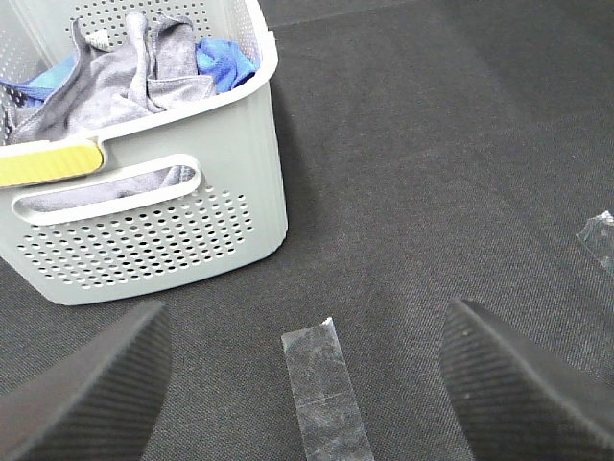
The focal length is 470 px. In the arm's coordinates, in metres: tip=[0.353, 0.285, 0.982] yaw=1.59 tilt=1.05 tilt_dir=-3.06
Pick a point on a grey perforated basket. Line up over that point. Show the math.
Grey perforated basket: at (162, 240)
Going straight down, the gripper lands: below the image
Offset right in the image ≈ -0.122 m
Offset up in the image ≈ 0.159 m
Image right, in the arm's axes = (cos(yaw), sin(yaw)) = (cos(1.59), sin(1.59)) = (-0.019, 1.000)
Image up, in the arm's axes = (-sin(yaw), cos(yaw)) = (-1.000, -0.019)
Move = offset right · image right + offset up · image up = -0.122 · (-0.019, 1.000) + 0.159 · (-1.000, -0.019) = (-0.157, -0.125) m
New position = tip + move = (0.353, 0.285) + (-0.157, -0.125) = (0.196, 0.160) m
Length of the move = √((-0.157)² + (-0.125)²) = 0.201 m
Lined up to begin with (within 0.02 m)? 0.201 ≥ 0.02, so no
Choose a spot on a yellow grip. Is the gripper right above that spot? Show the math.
Yellow grip: at (48, 165)
Going straight down, the gripper lands: below the image
Offset right in the image ≈ -0.155 m
Offset up in the image ≈ 0.142 m
Image right, in the arm's axes = (cos(yaw), sin(yaw)) = (cos(1.59), sin(1.59)) = (-0.019, 1.000)
Image up, in the arm's axes = (-sin(yaw), cos(yaw)) = (-1.000, -0.019)
Move = offset right · image right + offset up · image up = -0.155 · (-0.019, 1.000) + 0.142 · (-1.000, -0.019) = (-0.139, -0.158) m
New position = tip + move = (0.353, 0.285) + (-0.139, -0.158) = (0.214, 0.127) m
Length of the move = √((-0.139)² + (-0.158)²) = 0.210 m
Lined up (within 0.02 m)? 0.210 ≥ 0.02, so no
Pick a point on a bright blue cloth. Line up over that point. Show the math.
Bright blue cloth: at (220, 60)
Going straight down, the gripper lands: below the image
Offset right in the image ≈ -0.103 m
Offset up in the image ≈ 0.383 m
Image right, in the arm's axes = (cos(yaw), sin(yaw)) = (cos(1.59), sin(1.59)) = (-0.019, 1.000)
Image up, in the arm's axes = (-sin(yaw), cos(yaw)) = (-1.000, -0.019)
Move = offset right · image right + offset up · image up = -0.103 · (-0.019, 1.000) + 0.383 · (-1.000, -0.019) = (-0.381, -0.110) m
New position = tip + move = (0.353, 0.285) + (-0.381, -0.110) = (-0.028, 0.175) m
Length of the move = √((-0.381)² + (-0.110)²) = 0.397 m
Lined up to begin with (within 0.02 m)? 0.397 ≥ 0.02, so no
